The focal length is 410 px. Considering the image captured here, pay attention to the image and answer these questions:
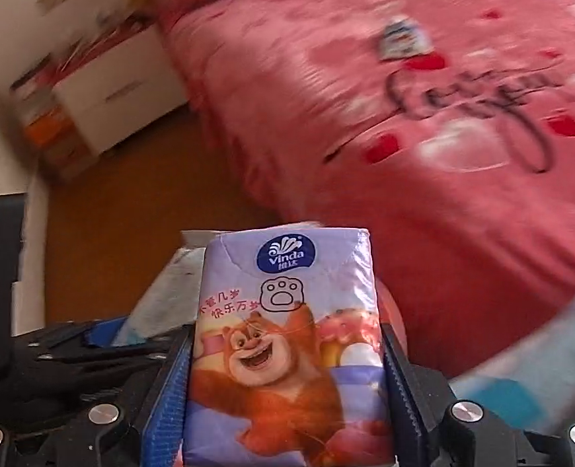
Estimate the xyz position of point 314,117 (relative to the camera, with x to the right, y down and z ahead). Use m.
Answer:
(0.039, -0.171, 0.585)

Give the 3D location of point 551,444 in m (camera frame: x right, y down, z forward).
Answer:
(0.056, 0.045, 0.065)

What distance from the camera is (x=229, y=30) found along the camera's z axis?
3.317 feet

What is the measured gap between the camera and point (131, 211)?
1405mm

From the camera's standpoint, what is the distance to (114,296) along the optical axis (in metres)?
1.15

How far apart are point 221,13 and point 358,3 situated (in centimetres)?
50.0

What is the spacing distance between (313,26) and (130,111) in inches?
42.48

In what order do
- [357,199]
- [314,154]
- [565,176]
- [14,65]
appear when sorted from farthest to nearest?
[14,65] → [314,154] → [357,199] → [565,176]

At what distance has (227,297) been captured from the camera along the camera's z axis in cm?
11.4

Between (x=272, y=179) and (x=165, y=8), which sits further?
(x=165, y=8)

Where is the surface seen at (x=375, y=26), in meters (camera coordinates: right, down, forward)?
(0.182, -0.434, 0.760)

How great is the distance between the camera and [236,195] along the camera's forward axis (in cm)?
126.9

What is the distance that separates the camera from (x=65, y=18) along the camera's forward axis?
155.4 centimetres

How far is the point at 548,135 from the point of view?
0.40 meters

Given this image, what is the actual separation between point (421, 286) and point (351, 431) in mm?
322

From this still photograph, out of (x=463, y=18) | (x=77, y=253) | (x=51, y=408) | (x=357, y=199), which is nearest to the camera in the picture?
(x=51, y=408)

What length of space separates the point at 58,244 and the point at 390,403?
5.338ft

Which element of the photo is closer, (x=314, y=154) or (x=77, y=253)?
(x=314, y=154)

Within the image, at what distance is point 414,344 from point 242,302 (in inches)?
13.40

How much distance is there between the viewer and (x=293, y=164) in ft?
2.01

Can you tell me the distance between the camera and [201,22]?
3.884 feet

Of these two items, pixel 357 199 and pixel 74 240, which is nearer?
pixel 357 199

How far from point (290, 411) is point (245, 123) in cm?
76.1
